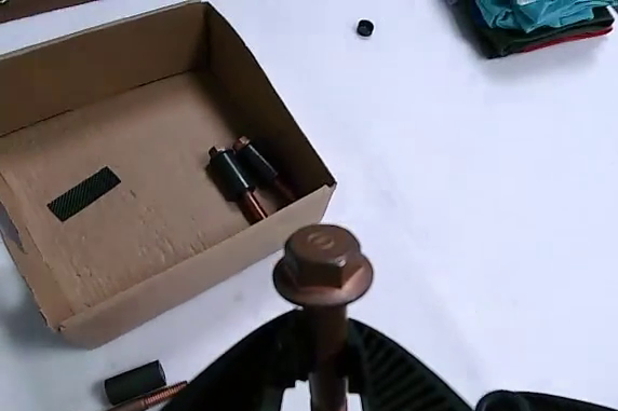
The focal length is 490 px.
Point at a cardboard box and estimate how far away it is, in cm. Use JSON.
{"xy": [133, 96], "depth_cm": 39.5}
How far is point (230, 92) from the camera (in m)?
0.41
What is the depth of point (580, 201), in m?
0.46
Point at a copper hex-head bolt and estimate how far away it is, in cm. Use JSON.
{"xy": [322, 274], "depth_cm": 10.4}
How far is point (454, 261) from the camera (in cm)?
40.7
